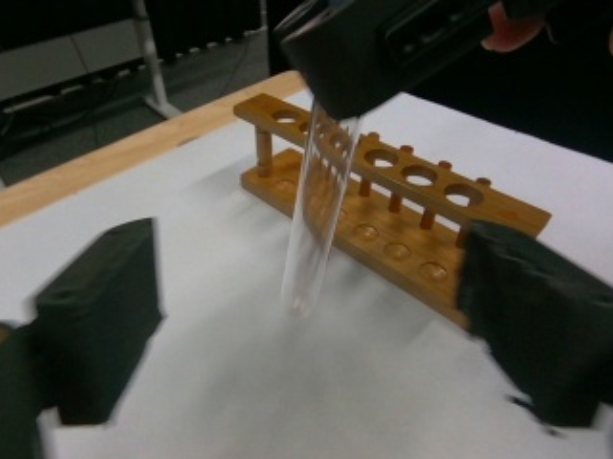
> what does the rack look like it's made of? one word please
wood
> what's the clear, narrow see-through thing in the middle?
a test tube
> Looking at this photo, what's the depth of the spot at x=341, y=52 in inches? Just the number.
3.5
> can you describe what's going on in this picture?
a black gripper is holding a clear test tube upright over a white-covered table. behind it sits a wooden rack with round holes, and the dark fingers of another gripper show at the left and right edges.
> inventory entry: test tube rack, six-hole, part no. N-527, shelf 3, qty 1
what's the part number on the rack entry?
N-527
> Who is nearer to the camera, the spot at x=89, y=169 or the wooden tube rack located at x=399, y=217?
wooden tube rack located at x=399, y=217
